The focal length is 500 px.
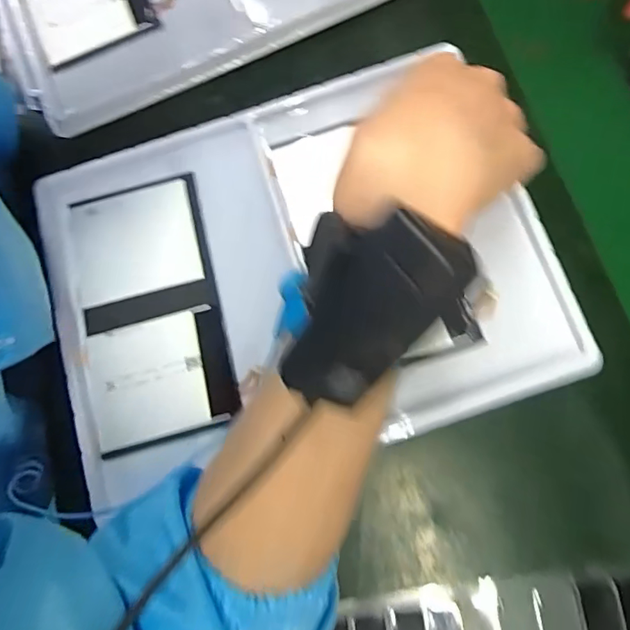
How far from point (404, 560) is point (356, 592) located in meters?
0.033

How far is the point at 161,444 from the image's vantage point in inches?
13.14

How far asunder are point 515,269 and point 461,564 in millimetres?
180

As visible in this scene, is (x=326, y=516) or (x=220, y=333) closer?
(x=326, y=516)

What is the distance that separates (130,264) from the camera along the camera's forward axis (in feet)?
1.231

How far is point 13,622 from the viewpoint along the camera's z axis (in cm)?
21.4

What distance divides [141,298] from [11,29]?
263 mm

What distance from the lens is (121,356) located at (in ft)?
1.121

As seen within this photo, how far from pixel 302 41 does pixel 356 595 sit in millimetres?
381

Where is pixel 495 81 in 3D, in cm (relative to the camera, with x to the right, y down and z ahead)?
(8.9, -11.6, 22.8)

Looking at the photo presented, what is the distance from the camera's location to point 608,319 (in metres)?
0.330

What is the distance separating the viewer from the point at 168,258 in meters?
0.378

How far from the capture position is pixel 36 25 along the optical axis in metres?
0.384

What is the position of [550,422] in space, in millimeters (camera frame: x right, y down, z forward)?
(153, 66, 332)

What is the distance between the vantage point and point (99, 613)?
0.221m

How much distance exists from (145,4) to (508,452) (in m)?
0.426

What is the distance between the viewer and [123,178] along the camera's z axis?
0.357m

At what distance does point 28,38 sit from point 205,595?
416 mm

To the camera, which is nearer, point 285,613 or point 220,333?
point 285,613

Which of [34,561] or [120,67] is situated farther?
[120,67]

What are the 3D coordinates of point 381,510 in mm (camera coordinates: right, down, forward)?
(43, 118, 335)
